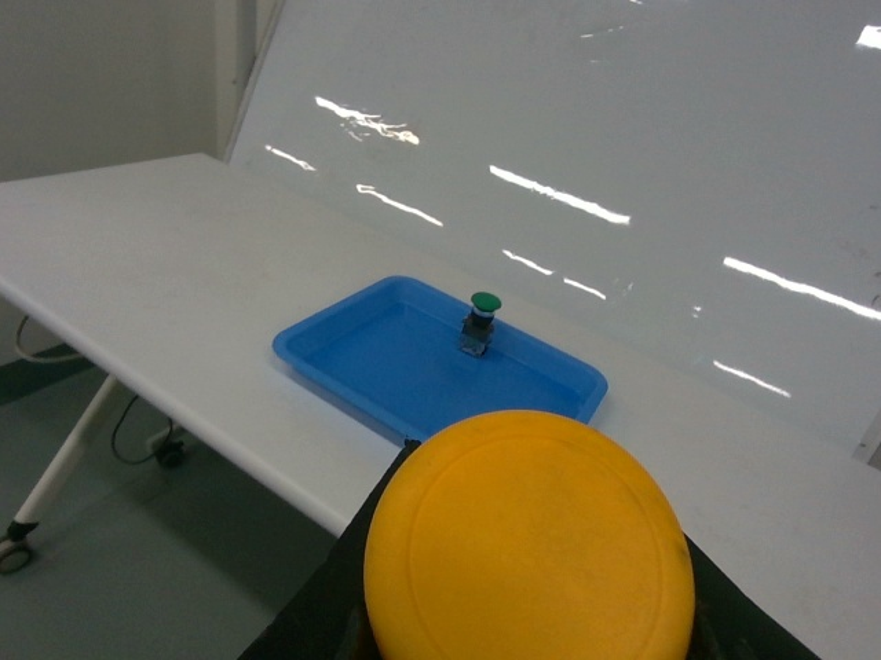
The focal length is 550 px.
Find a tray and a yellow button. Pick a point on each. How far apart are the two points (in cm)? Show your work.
Tray: pixel (380, 351), depth: about 65.8 cm
Yellow button: pixel (525, 542), depth: about 6.6 cm
Gap in the image plane: about 9.2 cm
Depth gap = 65.8 - 6.6 = 59.2 cm
Distance = sqrt(gap in the image plane^2 + depth gap^2) = sqrt(9.2^2 + 59.2^2) = 59.9 cm
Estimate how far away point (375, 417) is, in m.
0.53
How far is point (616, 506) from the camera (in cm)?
6.8
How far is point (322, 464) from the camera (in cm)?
50.5
